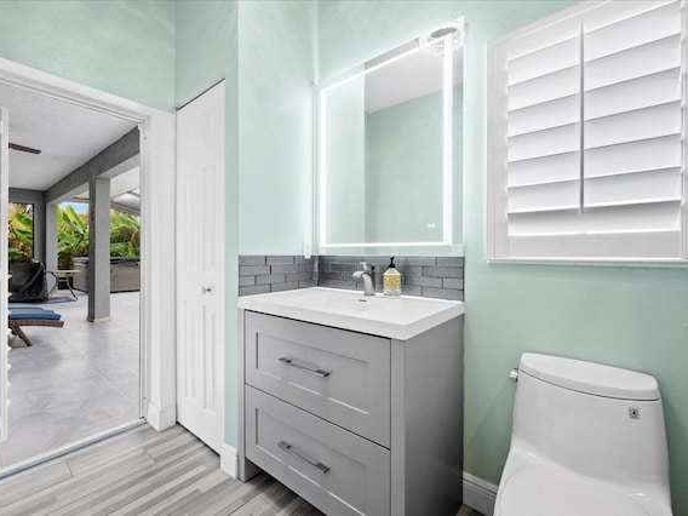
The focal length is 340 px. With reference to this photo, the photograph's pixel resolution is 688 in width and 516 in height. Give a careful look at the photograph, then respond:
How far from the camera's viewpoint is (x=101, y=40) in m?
1.82

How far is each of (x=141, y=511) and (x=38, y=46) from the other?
2.18 meters

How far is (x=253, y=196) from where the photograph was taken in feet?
5.66

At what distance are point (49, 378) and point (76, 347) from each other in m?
1.05

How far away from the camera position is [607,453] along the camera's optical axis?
3.34 ft

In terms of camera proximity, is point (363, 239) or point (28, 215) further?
point (28, 215)

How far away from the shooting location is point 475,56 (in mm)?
1459

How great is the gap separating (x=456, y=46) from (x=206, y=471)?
2356 millimetres

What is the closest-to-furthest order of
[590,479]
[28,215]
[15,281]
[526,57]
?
[590,479] → [526,57] → [15,281] → [28,215]

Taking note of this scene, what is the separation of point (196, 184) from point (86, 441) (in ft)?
5.18

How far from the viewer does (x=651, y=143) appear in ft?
3.56

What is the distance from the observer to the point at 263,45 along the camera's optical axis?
5.81 ft

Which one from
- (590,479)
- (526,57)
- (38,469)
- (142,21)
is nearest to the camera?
(590,479)

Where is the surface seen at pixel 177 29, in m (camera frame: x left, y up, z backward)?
(1.05, 1.43, -2.12)

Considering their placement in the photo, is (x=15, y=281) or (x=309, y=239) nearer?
(x=309, y=239)

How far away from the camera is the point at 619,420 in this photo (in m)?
1.01

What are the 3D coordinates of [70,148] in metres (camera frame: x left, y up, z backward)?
(3.51, 1.41, -4.32)

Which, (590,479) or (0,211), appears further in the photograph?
(0,211)

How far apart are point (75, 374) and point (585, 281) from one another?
370 cm

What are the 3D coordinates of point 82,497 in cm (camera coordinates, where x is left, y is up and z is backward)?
(116, -107, -150)

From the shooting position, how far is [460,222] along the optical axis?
60.8 inches

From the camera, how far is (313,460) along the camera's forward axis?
1.31 m

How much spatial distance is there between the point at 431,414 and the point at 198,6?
95.6 inches
